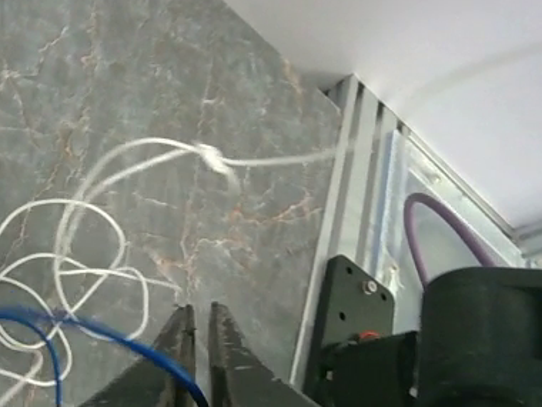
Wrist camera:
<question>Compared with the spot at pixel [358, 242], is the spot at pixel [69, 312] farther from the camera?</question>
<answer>nope</answer>
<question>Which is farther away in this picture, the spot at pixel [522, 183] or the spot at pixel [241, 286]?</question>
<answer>That would be the spot at pixel [522, 183].</answer>
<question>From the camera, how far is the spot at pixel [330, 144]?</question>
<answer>487 mm from the camera.</answer>
